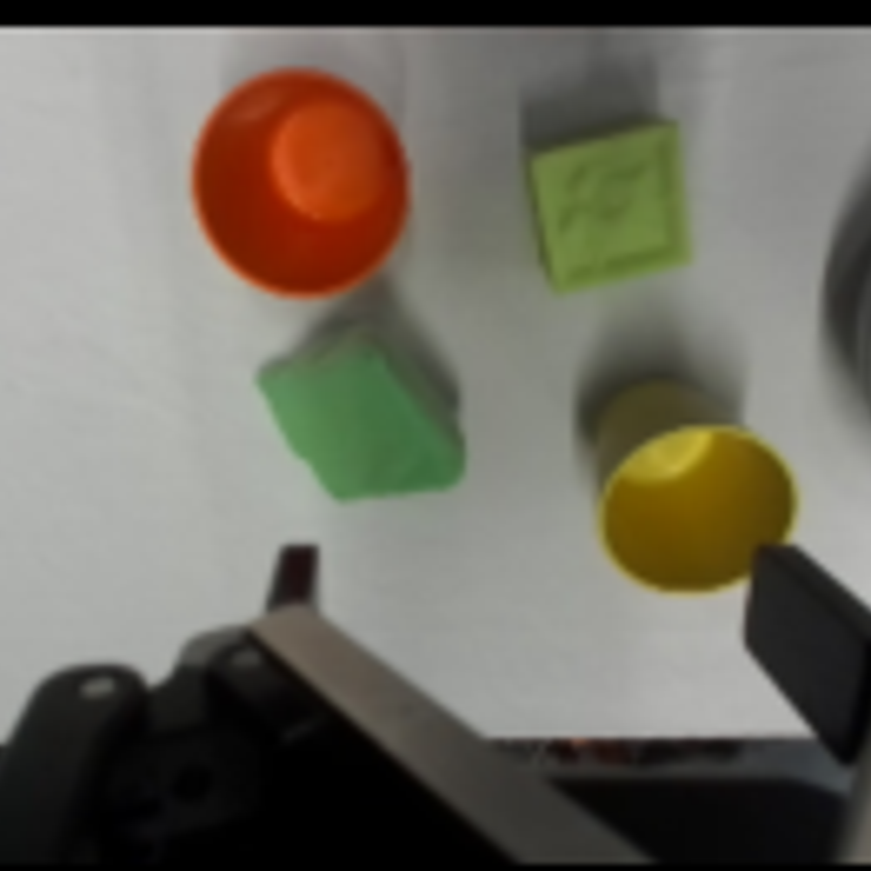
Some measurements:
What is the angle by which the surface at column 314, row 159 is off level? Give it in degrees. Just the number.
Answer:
1
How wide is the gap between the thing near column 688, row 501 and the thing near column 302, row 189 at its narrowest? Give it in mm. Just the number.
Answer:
124
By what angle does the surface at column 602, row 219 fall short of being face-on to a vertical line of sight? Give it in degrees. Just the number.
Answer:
1
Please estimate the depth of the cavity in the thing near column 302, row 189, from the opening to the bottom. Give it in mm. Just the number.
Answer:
76
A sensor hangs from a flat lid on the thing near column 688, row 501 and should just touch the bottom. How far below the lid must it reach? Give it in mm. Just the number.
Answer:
74
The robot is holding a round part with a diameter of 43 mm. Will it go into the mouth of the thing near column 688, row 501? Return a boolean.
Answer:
true
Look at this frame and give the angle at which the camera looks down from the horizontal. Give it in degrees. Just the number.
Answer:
67
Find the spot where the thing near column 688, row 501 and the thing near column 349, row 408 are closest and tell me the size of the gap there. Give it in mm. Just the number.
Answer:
56
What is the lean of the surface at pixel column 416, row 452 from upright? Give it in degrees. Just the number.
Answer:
71
